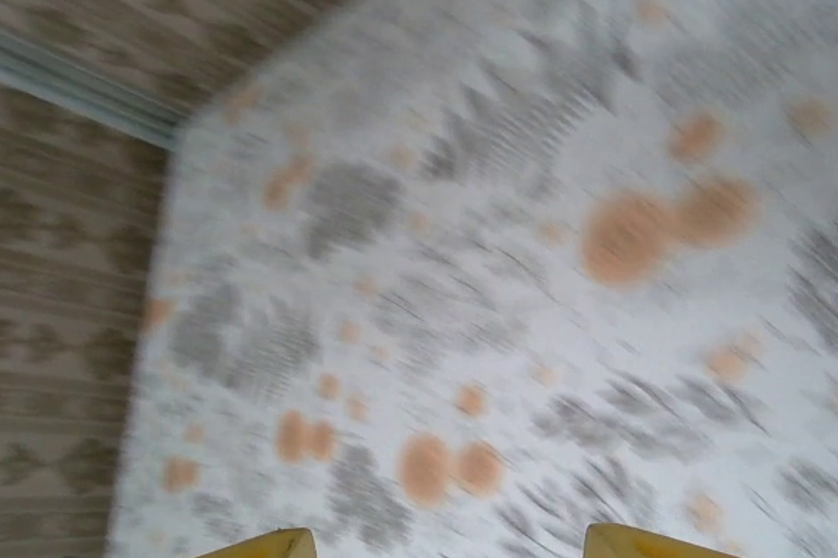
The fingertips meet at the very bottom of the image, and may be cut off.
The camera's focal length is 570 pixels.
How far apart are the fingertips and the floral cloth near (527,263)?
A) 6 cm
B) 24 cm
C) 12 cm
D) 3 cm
B

